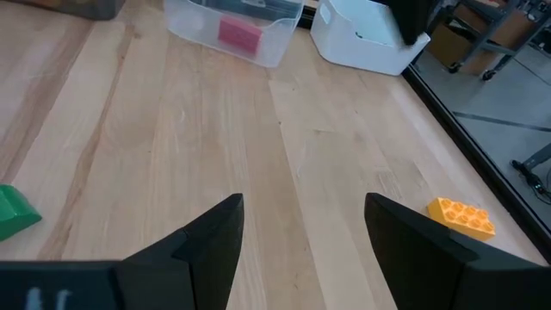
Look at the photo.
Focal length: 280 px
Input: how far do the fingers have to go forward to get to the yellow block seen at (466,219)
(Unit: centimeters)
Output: 15.1cm.
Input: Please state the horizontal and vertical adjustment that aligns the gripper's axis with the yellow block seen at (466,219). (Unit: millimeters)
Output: Right by 185mm; down by 105mm.
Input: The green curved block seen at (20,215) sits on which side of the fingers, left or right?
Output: Left.
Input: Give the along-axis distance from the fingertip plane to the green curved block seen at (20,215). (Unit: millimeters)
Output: 52mm.
